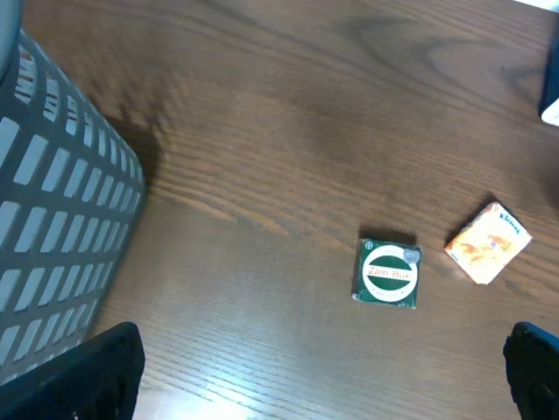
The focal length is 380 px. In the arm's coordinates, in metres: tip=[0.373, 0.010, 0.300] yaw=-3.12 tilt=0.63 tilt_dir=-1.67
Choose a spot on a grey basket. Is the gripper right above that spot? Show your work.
Grey basket: at (44, 181)
Going straight down, the gripper lands at: (293, 291)
Gap right in the picture ≈ -0.142 m
Gap up in the picture ≈ 0.066 m
Picture right, in the arm's axes = (cos(yaw), sin(yaw)) = (cos(-3.12), sin(-3.12)) = (-1.000, -0.022)
Picture up, in the arm's axes = (-sin(yaw), cos(yaw)) = (0.022, -1.000)
Move = gap right × picture right + gap up × picture up = -0.142 × (-1.000, -0.022) + 0.066 × (0.022, -1.000) = (0.143, -0.063) m
Goal = tip + move = (0.373, 0.010) + (0.143, -0.063) = (0.516, -0.053) m
Length of the move = √(0.143² + (-0.063)²) = 0.156 m
Lined up (within 0.02 m)? 0.156 ≥ 0.02, so no
